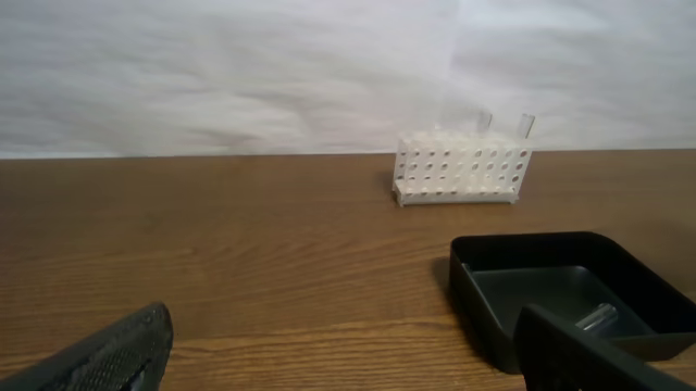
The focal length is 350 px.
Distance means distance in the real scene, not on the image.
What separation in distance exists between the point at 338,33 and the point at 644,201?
54.2cm

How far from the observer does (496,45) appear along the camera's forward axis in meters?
0.589

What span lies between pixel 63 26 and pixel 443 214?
23.37 inches

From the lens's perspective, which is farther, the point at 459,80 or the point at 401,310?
the point at 459,80

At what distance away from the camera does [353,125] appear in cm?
62.6

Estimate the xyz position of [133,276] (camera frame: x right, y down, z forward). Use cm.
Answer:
(-21.0, 8.1, 35.6)

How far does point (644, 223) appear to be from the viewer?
487 mm

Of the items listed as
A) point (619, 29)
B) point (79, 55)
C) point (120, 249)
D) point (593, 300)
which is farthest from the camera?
point (619, 29)

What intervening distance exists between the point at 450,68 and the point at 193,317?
538 millimetres

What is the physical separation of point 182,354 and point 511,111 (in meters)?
0.649

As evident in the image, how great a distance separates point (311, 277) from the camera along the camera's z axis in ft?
1.200

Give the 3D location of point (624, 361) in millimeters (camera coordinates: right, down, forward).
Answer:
(54, 31, 66)

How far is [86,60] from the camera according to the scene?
51.7 cm

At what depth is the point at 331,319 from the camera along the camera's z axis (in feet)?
1.047

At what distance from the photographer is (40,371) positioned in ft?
0.209

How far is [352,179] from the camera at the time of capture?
0.564 meters

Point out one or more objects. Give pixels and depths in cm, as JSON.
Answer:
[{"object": "tray", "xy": [533, 288], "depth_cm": 36.3}, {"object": "rack", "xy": [462, 168], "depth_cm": 48.7}]

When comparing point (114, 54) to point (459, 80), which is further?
point (459, 80)
